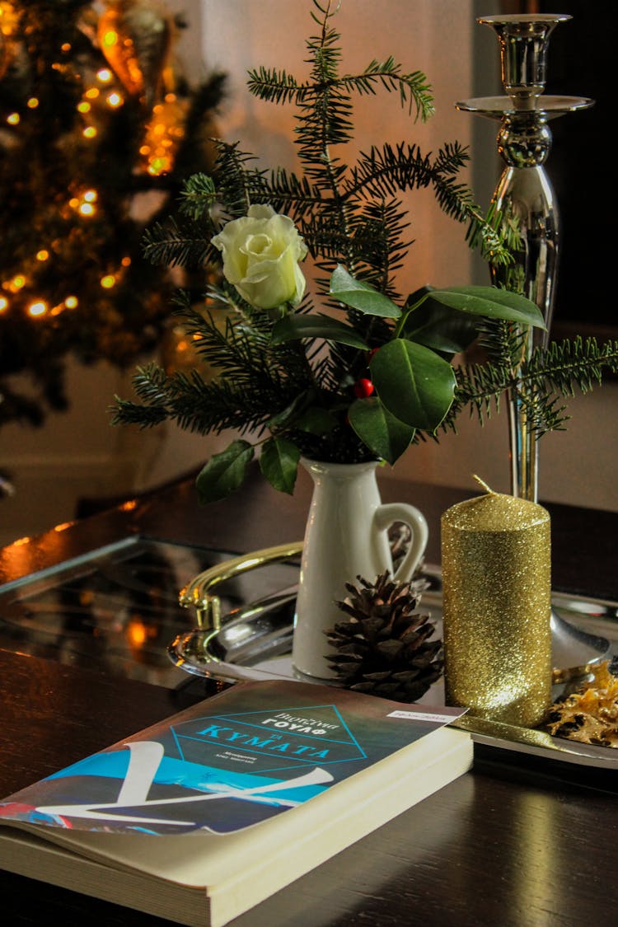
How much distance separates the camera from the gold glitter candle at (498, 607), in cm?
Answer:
Somewhere near 110.2 cm.
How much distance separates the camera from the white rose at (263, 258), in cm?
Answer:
Somewhere near 112.6 cm.
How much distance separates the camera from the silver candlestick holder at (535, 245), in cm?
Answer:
Somewhere near 118.8 cm.
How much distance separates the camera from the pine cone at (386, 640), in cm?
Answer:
Somewhere near 114.6 cm.
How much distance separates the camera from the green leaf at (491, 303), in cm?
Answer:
Somewhere near 108.9 cm.
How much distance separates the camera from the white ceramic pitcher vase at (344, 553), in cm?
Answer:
Somewhere near 121.4 cm.
